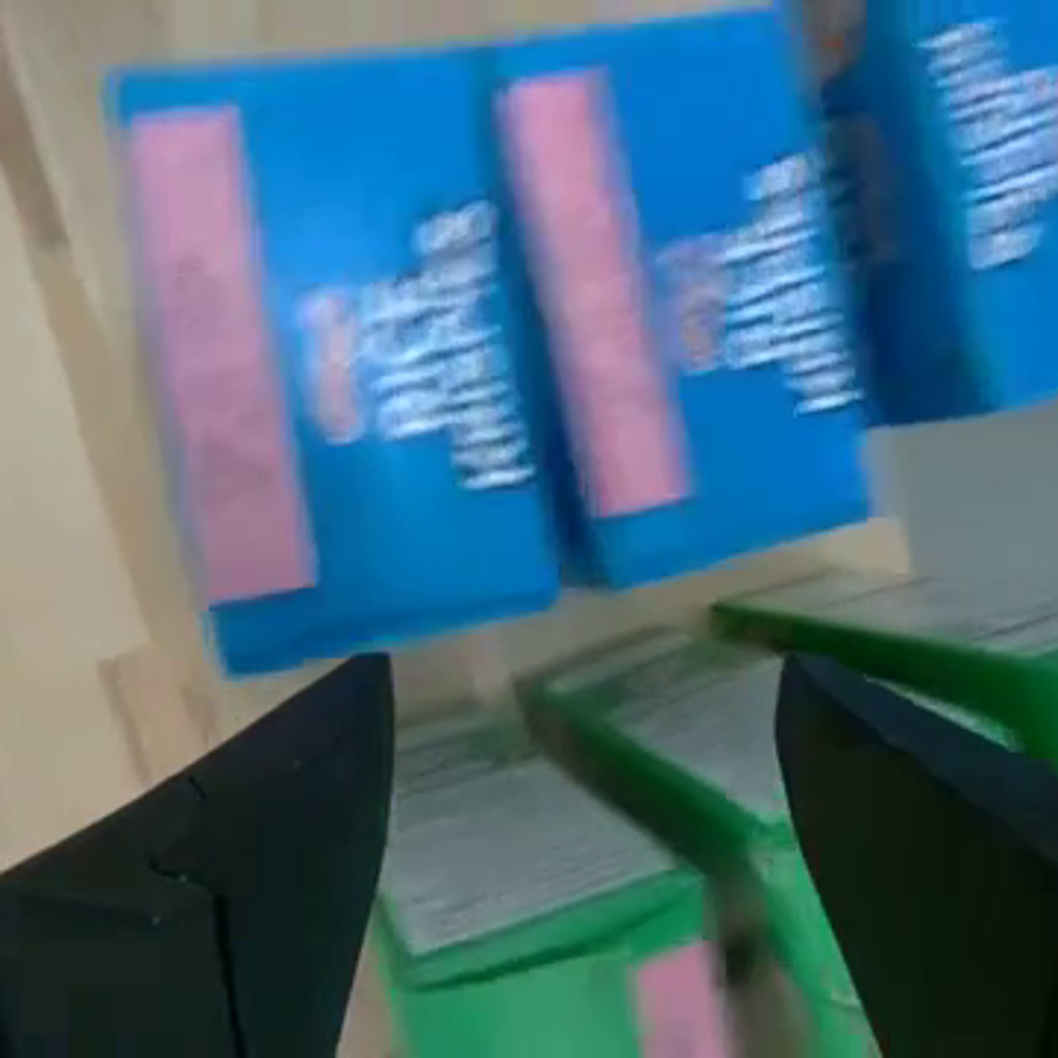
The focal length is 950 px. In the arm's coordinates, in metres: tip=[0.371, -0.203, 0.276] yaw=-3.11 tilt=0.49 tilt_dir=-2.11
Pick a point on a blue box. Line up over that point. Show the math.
Blue box: at (697, 395)
Where the gripper would land: (562, 686)
Gap right in the picture ≈ 0.017 m
Gap up in the picture ≈ 0.036 m
Picture right, in the arm's axes = (cos(yaw), sin(yaw)) = (cos(-3.11), sin(-3.11)) = (-1.000, -0.032)
Picture up, in the arm's axes = (-sin(yaw), cos(yaw)) = (0.032, -1.000)
Move = gap right × picture right + gap up × picture up = 0.017 × (-1.000, -0.032) + 0.036 × (0.032, -1.000) = (-0.016, -0.037) m
Goal = tip + move = (0.371, -0.203) + (-0.016, -0.037) = (0.355, -0.240) m
Length of the move = √((-0.016)² + (-0.037)²) = 0.040 m
Lined up to begin with (within 0.02 m)? 0.040 ≥ 0.02, so no
